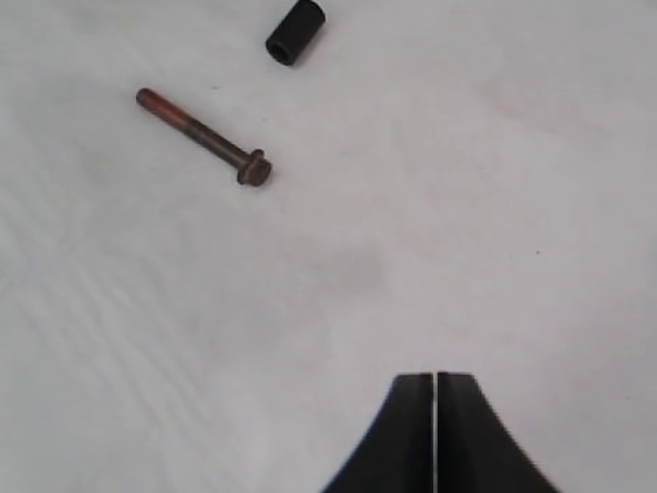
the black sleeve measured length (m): 0.038
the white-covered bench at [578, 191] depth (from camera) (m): 0.408
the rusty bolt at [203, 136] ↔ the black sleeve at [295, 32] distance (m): 0.078
